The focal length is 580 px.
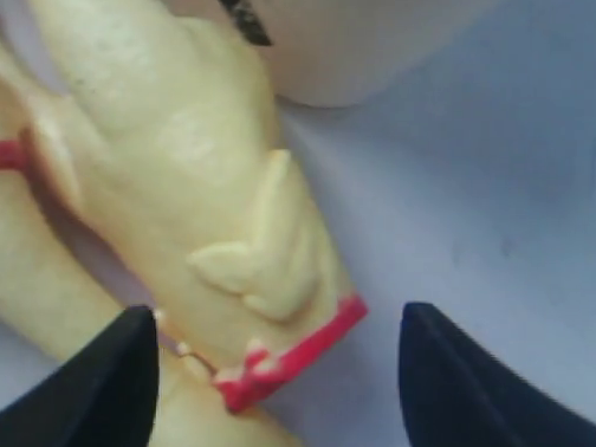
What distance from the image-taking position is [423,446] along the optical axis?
0.109m

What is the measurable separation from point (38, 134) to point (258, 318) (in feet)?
0.342

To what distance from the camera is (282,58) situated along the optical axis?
0.225m

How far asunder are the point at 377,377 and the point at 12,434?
188 mm

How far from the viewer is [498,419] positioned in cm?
7.7

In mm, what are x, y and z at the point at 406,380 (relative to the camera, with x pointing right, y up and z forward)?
(21, -31, 118)

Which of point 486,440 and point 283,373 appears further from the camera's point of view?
point 283,373

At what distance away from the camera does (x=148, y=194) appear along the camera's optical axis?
0.165 meters

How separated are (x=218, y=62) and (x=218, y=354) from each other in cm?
8.6

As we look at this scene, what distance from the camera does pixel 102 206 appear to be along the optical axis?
180 mm

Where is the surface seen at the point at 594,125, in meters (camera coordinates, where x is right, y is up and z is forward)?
(0.153, 0.051, 0.307)

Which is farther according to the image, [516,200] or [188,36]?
[516,200]

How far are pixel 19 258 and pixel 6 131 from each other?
0.137 ft

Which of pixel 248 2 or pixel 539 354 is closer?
pixel 248 2

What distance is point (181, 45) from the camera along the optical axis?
0.165 m

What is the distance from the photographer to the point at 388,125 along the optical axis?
273mm

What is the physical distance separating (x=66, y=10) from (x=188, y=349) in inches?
4.20

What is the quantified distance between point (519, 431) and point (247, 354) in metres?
0.100

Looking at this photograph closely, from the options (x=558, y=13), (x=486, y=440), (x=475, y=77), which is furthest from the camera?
(x=558, y=13)

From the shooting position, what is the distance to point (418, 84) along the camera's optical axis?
0.283 meters

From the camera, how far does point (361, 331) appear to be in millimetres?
248

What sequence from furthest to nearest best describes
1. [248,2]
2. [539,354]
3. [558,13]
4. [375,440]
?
[558,13]
[539,354]
[375,440]
[248,2]

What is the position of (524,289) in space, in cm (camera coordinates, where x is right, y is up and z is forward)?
(10.4, -3.0, 27.4)
